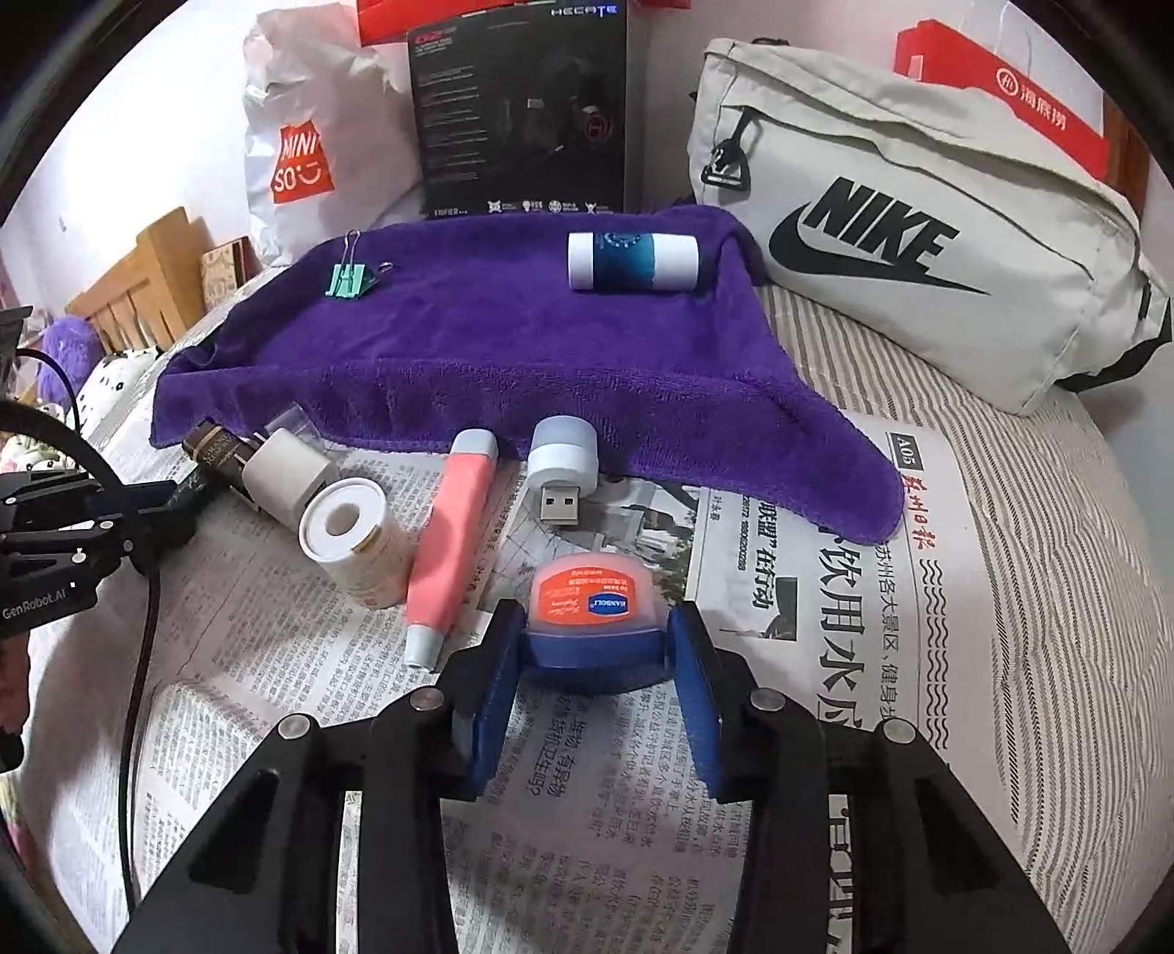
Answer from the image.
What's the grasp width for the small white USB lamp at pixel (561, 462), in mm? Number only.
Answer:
23
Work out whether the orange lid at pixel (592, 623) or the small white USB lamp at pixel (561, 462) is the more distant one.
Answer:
small white USB lamp
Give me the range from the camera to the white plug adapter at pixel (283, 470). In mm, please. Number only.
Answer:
131
